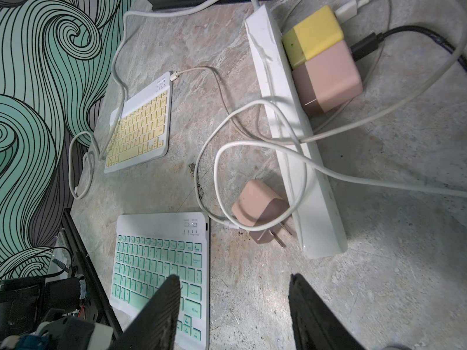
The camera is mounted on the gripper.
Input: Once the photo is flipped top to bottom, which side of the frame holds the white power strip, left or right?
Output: Right
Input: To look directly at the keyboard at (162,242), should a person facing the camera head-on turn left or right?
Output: Right
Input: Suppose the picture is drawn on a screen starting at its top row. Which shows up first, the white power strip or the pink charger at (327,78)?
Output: The pink charger
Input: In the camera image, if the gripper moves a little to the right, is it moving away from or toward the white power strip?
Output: Toward
